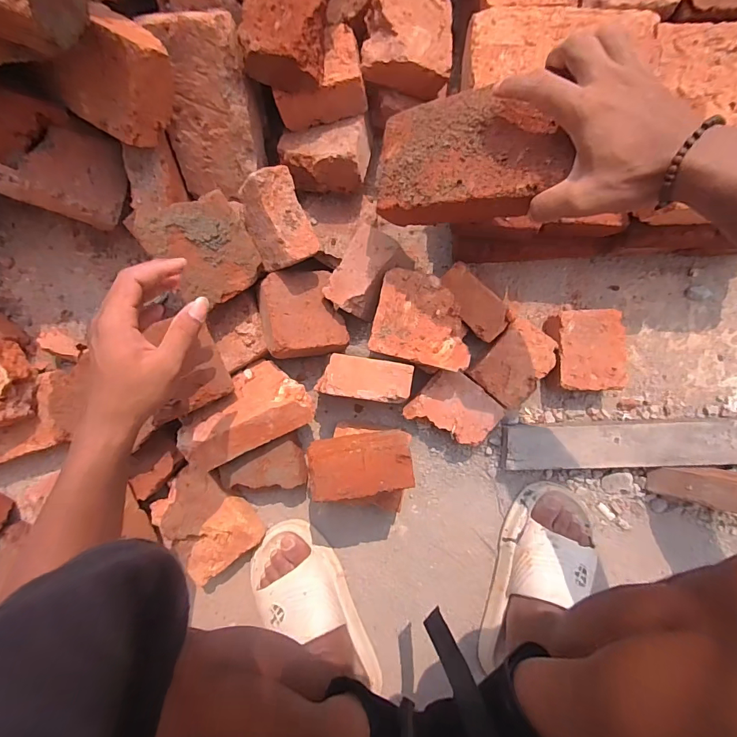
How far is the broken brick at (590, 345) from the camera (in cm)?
55.1
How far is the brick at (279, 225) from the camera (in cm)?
48.8
